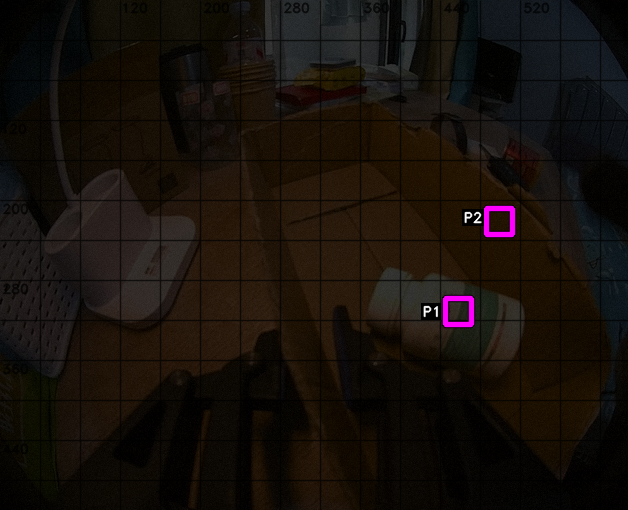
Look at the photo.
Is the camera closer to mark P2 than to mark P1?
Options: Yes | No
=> No
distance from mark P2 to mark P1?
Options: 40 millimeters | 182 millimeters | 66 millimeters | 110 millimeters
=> 66 millimeters
